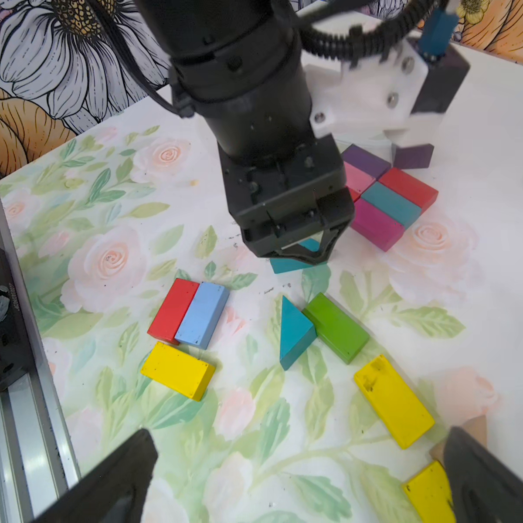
real length of the yellow rectangle located at (176, 370)? A rough figure will do.
Answer: Approximately 62 mm.
From where this photo was taken, how far away is the yellow rectangle located at (176, 370)? A rough figure will do.
Answer: Approximately 259 mm.
If I'm looking through this camera, how far away is the light-blue block located at (201, 314)? A rough figure will do.
Answer: Approximately 280 mm.
I need the actual distance from the red block located at (171, 311) to the yellow rectangle located at (176, 370), not the on-screen one. A rough figure will do.
Answer: Approximately 54 mm.
